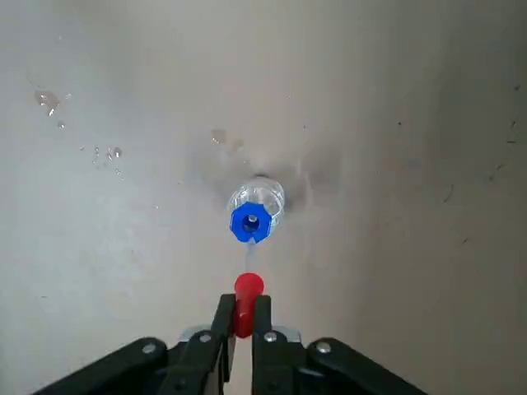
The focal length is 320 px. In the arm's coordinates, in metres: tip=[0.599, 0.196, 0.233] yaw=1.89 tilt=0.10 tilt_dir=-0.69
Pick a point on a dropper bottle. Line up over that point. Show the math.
Dropper bottle: at (256, 210)
Where the gripper would land: (267, 238)
Gap right in the image: about -0.009 m
Gap up in the image: about 0.024 m
Image right, in the arm's axes = (cos(yaw), sin(yaw)) = (cos(1.89), sin(1.89)) = (-0.314, 0.949)
Image up, in the arm's axes = (-sin(yaw), cos(yaw)) = (-0.949, -0.314)
Move = gap right * image right + gap up * image up = -0.009 * (-0.314, 0.949) + 0.024 * (-0.949, -0.314) = (-0.020, -0.016) m
New position = tip + move = (0.599, 0.196) + (-0.020, -0.016) = (0.579, 0.180) m
Distance to move = sqrt((-0.020)^2 + (-0.016)^2) = 0.026 m
Lined up to begin with (within 0.02 m)? 0.026 >= 0.02, so no
